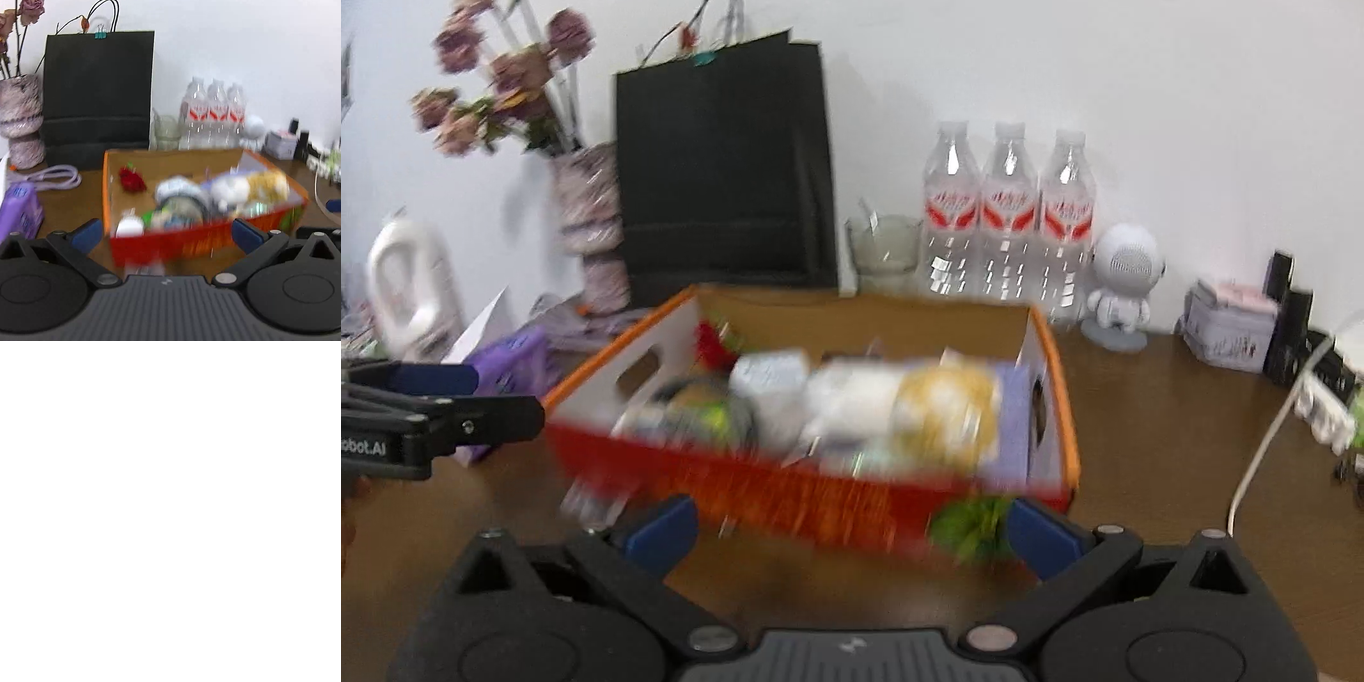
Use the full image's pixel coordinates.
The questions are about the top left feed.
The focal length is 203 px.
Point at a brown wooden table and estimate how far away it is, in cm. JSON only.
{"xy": [73, 202], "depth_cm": 35.2}
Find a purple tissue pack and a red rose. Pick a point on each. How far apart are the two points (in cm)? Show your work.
Purple tissue pack: at (9, 213), depth ~ 20.1 cm
Red rose: at (131, 179), depth ~ 36.8 cm
Difference across the image ~ 14.4 cm
Depth difference = 36.8 - 20.1 = 16.7 cm
Total distance = sqrt(difference across the image**2 + depth difference**2) = sqrt(14.4**2 + 16.7**2) = 22.1 cm
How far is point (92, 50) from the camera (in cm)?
36.5
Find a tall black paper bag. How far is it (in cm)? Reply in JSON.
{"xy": [97, 97], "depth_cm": 40.8}
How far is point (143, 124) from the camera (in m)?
0.456
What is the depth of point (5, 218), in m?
0.191
